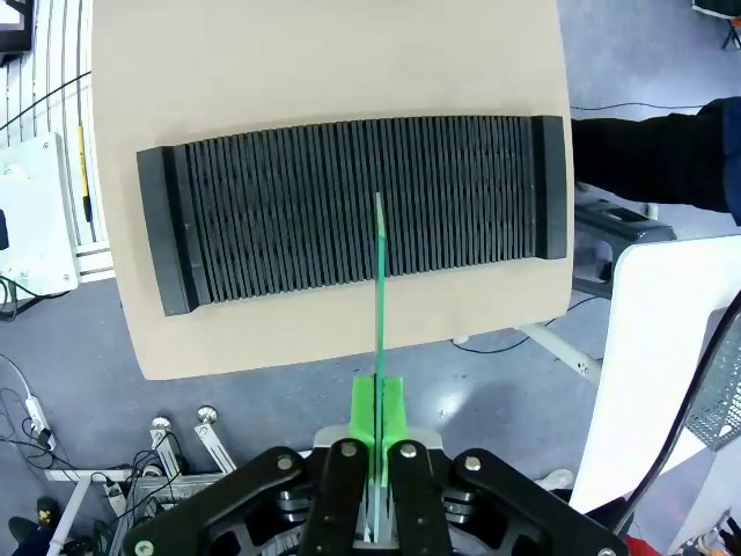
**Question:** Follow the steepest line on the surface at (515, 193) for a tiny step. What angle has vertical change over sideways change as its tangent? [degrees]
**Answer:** 2 degrees

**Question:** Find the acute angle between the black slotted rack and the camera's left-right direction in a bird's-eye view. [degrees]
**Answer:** 5 degrees

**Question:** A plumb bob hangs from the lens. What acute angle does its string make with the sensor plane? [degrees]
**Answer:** 70 degrees

